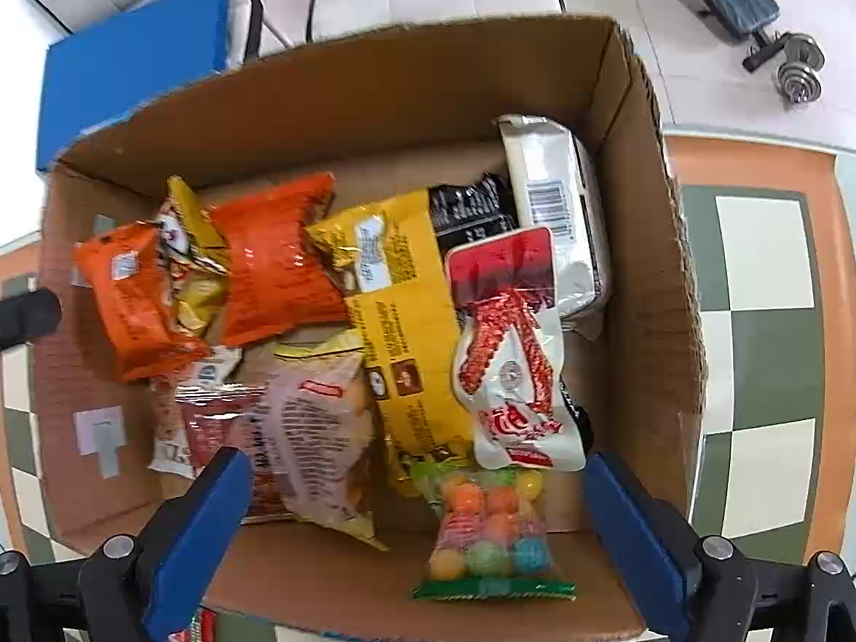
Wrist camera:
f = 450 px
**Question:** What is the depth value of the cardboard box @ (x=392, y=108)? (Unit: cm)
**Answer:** Approximately 22.2 centimeters.

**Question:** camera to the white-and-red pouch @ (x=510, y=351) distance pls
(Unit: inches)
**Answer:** Approximately 7.5 inches.

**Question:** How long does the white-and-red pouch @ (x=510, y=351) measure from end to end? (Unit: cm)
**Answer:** Approximately 11.1 centimeters.

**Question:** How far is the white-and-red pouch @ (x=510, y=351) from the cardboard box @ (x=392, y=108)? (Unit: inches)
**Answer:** Approximately 5.6 inches.

